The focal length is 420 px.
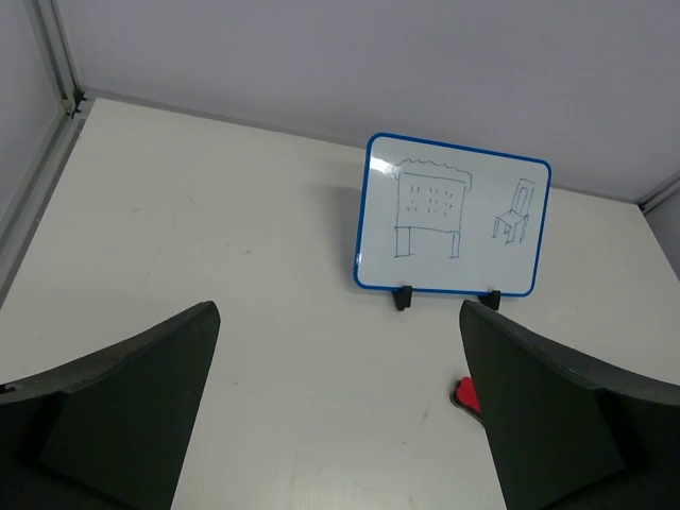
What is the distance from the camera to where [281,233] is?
61.2 cm

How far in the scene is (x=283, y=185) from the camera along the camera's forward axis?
0.663 m

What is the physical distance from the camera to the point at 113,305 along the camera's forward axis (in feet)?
1.617

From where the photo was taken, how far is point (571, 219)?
82.5 cm

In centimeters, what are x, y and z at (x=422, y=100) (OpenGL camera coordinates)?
(13.9, 28.1, -72.3)

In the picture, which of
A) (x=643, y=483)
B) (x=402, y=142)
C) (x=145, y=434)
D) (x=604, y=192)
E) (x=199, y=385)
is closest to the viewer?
(x=643, y=483)

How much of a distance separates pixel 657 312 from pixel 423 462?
1.830 ft

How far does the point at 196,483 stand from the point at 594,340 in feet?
2.025

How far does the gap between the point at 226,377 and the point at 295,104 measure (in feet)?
1.553

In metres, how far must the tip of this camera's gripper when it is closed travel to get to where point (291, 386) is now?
0.379

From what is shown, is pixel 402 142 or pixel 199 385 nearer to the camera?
pixel 199 385

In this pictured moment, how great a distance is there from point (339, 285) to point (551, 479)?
0.510m

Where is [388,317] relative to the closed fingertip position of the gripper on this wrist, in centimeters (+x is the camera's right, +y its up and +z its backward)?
(6.6, -6.1, -43.6)

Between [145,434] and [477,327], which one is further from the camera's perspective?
[477,327]

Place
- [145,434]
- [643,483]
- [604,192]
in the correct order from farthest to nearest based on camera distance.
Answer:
[604,192] → [145,434] → [643,483]

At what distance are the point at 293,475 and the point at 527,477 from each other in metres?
0.408

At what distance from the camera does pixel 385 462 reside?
0.481 meters

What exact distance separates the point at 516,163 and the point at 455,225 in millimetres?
136

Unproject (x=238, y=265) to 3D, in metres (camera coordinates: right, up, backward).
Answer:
(-0.141, -0.005, -0.566)

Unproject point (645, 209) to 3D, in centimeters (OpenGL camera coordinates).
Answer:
(71.4, 12.2, -97.2)

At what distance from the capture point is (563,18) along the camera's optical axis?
614mm

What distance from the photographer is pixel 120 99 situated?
685 millimetres

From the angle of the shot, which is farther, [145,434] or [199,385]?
[199,385]

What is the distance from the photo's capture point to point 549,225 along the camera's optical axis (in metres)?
0.795

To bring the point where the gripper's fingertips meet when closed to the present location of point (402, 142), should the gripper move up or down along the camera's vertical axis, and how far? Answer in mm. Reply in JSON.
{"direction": "up", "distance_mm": 177}

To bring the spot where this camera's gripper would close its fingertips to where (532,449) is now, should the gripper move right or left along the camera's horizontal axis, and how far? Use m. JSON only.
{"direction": "right", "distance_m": 0.045}

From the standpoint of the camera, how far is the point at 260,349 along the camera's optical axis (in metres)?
0.513
